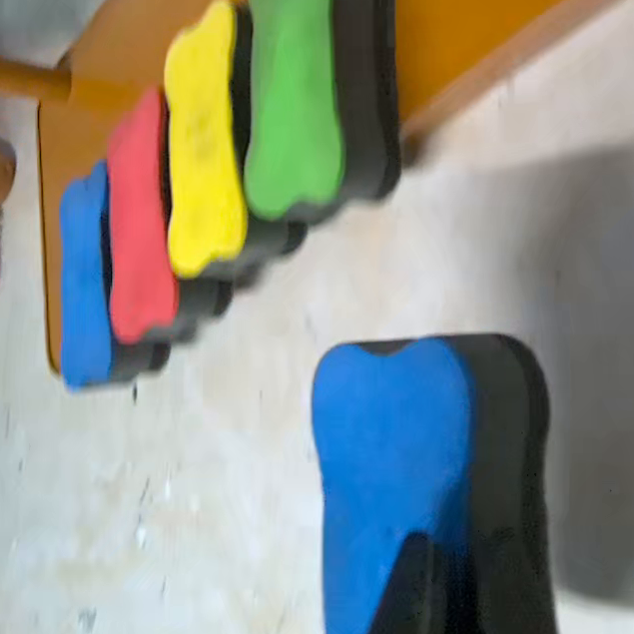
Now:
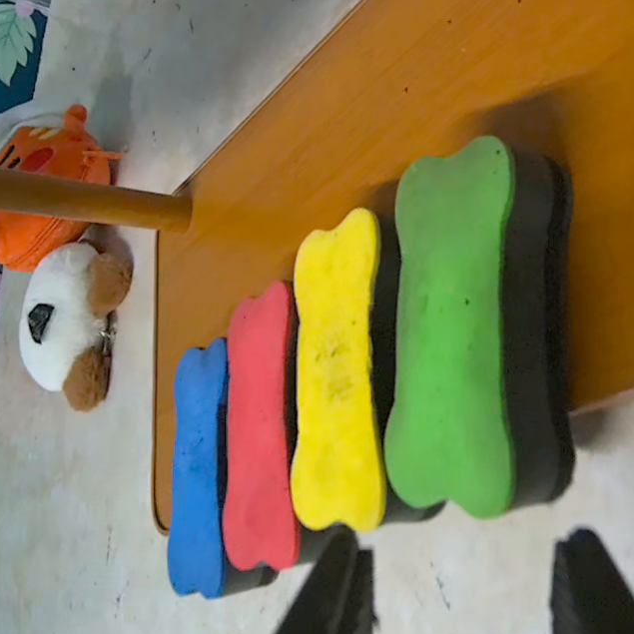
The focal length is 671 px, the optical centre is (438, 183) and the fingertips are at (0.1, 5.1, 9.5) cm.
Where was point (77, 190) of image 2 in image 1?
out of view
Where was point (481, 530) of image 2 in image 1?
[339, 266]
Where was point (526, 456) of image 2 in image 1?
[354, 137]
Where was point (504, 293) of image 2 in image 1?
[334, 16]
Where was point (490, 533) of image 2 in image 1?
[347, 267]
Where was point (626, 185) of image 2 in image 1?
out of view
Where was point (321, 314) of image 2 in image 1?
[189, 96]
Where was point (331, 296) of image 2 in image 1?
[197, 78]
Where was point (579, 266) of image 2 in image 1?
[404, 12]
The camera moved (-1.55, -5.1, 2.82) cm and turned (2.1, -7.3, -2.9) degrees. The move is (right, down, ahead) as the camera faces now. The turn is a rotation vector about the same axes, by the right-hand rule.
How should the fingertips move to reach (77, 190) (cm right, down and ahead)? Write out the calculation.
In image 1: out of view, so can't triangulate
Depth by eye ≈ 27.1 cm
Right of the camera = (x - centre x) * depth / focal length = (77 - 438) * 27.1 / 671 = -14.6 cm
Down from the camera = (y - centre y) * depth / focal length = (190 - 183) * 27.1 / 671 = 0.3 cm
Offset = (right, down, depth) - fingertips = (-14.6, 0.3, 27.1) - (0.1, 5.1, 9.5) = (-14.7, -4.8, 17.6) cm
Between the fingers? no
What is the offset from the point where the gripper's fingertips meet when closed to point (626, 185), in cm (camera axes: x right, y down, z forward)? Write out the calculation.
In image 1: out of view, so can't triangulate
Depth by eye ≈ 14.1 cm
Right of the camera = (x - centre x) * depth / focal length = (626 - 438) * 14.1 / 671 = 4.0 cm
Down from the camera = (y - centre y) * depth / focal length = (185 - 183) * 14.1 / 671 = 0.0 cm
Offset = (right, down, depth) - fingertips = (4.0, 0.0, 14.1) - (0.1, 5.1, 9.5) = (3.9, -5.1, 4.6) cm
Between the fingers? no
